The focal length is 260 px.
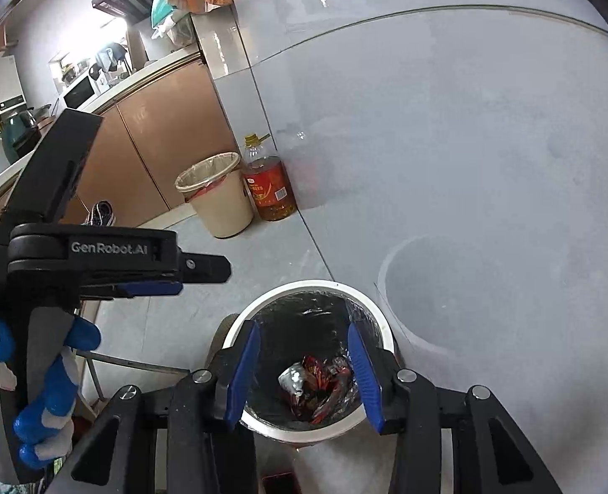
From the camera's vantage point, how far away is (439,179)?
0.413 ft

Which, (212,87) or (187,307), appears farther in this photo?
(212,87)

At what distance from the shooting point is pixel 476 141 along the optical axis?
3.39 inches

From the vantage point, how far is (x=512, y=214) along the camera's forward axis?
80 millimetres

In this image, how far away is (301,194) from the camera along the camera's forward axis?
75.9 centimetres

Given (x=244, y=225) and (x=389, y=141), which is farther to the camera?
(x=244, y=225)

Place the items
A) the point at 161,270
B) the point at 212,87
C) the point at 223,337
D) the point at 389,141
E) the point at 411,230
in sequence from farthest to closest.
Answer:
1. the point at 212,87
2. the point at 223,337
3. the point at 411,230
4. the point at 389,141
5. the point at 161,270

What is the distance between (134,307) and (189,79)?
0.983m

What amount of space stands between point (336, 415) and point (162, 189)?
3.982 feet

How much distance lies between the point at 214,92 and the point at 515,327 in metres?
1.199

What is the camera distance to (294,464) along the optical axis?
0.398 metres

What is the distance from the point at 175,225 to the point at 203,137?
48.6 centimetres

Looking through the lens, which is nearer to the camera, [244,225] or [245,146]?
[245,146]

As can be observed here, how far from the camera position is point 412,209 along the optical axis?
0.171 meters

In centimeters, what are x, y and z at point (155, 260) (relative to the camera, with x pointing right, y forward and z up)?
(-6.5, 9.9, -0.5)

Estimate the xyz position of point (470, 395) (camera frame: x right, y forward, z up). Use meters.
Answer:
(0.055, 0.061, -0.047)

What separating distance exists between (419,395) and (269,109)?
0.808 m

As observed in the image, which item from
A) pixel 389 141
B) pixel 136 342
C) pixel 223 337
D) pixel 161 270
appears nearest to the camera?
pixel 161 270

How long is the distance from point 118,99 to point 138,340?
102.2cm

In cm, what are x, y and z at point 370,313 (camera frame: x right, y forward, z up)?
(9.5, 34.8, -9.3)

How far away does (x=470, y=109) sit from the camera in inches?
3.16

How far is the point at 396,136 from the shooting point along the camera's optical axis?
15.1cm

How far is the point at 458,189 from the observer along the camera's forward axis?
0.113 meters
